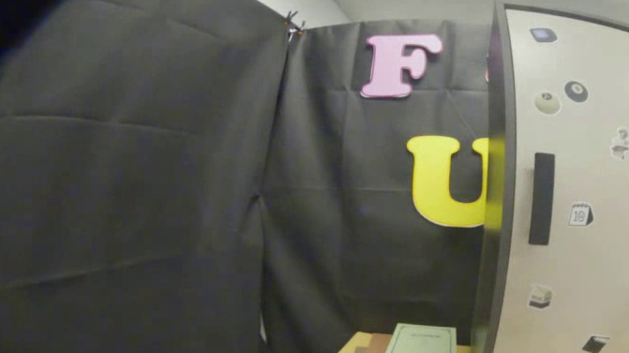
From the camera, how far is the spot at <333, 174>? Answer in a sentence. The spot at <333, 174> is at a depth of 102.0 centimetres.
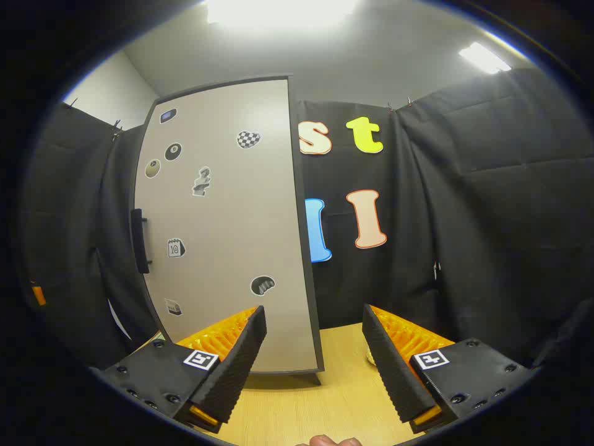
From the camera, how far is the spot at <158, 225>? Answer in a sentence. The spot at <158, 225> is at a depth of 34.3 centimetres.
